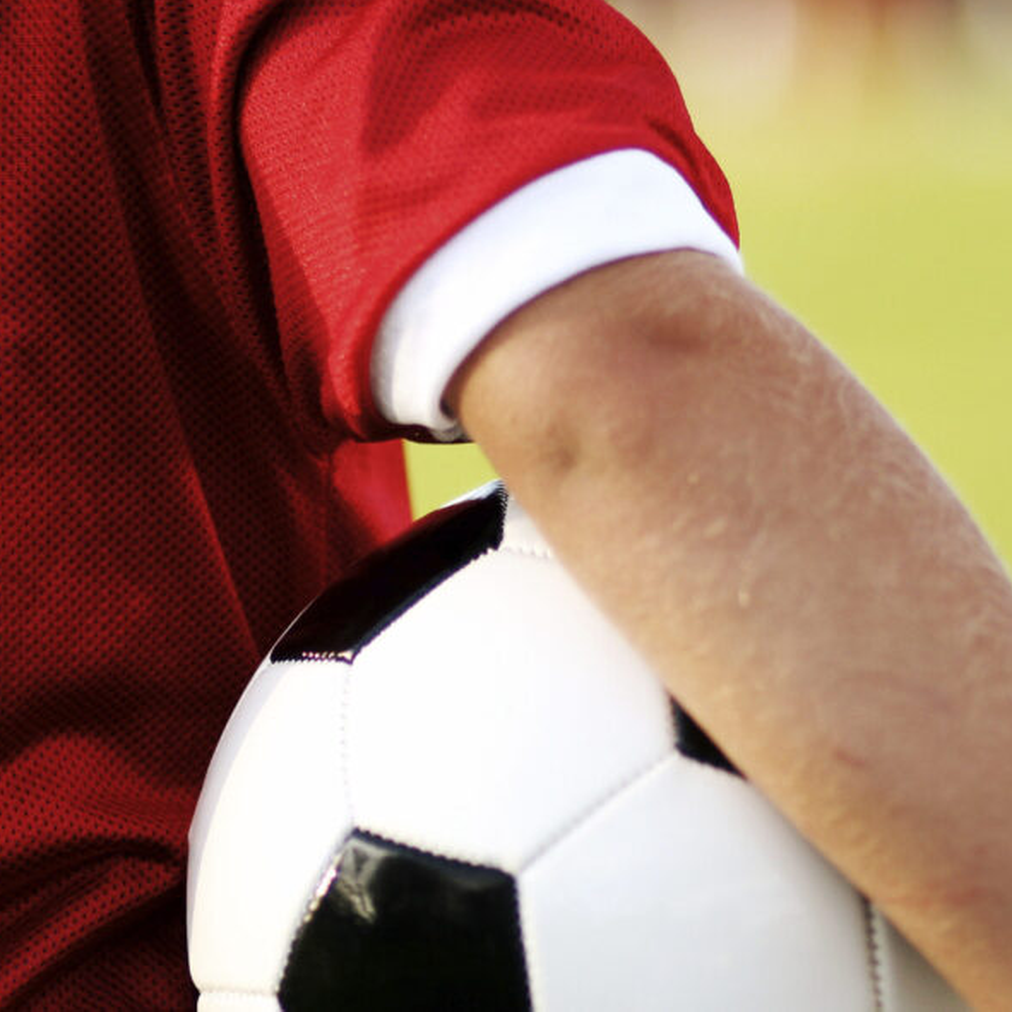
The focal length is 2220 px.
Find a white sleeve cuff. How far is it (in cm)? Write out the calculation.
Pixel: (526, 269)
Edge pixels: (370, 375), (675, 170)
Span in the image = √((675 - 370)² + (375 - 170)²) = 367 px
Real span ≈ 7.6 cm
Distance from the camera = focal length × real span / span in the image = 2220 × 7.6 / 367 = 46.0 cm
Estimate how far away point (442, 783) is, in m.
0.533
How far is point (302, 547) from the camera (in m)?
0.585
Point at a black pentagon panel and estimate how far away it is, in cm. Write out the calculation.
Pixel: (392, 579)
Edge pixels: (273, 660), (504, 499)
Span in the image = √((504 - 273)² + (660 - 499)²) = 282 px
Real span ≈ 7.3 cm
Distance from the camera = focal length × real span / span in the image = 2220 × 7.3 / 282 = 57.5 cm
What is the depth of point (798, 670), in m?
0.449
